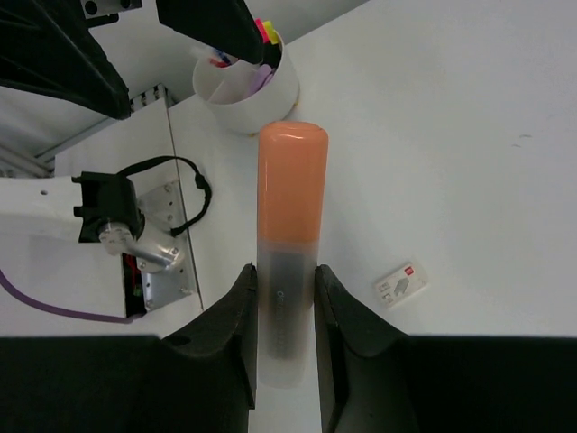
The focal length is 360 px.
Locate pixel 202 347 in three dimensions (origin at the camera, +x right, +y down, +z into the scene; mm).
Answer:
(-18, 24, 68)

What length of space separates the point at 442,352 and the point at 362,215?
446mm

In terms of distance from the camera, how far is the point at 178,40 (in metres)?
0.661

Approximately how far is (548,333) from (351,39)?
1.650ft

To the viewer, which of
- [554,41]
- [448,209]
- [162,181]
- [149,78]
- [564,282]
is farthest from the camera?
[149,78]

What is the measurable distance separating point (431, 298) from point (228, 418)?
0.386m

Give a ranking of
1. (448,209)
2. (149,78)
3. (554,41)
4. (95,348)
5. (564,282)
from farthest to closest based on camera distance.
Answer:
(149,78), (554,41), (448,209), (564,282), (95,348)

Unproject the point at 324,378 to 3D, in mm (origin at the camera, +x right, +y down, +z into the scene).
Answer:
(9, 48, 108)

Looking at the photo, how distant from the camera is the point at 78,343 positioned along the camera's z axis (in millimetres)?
34

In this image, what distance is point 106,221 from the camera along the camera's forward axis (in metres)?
0.418

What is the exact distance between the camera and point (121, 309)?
0.541 meters

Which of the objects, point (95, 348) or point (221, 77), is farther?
point (221, 77)

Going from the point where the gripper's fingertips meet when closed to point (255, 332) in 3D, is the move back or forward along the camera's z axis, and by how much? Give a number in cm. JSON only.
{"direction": "back", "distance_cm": 3.6}

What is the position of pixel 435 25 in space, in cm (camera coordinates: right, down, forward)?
(21.6, -30.1, 54.2)

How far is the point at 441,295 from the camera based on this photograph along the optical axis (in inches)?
16.04

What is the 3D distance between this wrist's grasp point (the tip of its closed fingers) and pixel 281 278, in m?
0.014

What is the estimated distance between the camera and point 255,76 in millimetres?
494

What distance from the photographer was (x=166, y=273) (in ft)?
1.736

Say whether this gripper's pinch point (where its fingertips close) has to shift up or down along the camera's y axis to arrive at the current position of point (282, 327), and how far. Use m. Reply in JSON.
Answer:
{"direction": "down", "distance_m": 0.021}

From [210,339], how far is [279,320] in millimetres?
68

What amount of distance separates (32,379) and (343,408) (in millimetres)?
57

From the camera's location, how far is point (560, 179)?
0.409 meters

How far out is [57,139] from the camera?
2.456ft

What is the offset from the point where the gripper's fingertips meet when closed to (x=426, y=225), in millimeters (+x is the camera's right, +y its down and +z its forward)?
(167, -15, 291)

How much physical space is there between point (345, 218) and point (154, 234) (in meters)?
0.269

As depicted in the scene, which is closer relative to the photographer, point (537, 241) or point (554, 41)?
point (537, 241)

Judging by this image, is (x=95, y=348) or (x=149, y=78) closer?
(x=95, y=348)
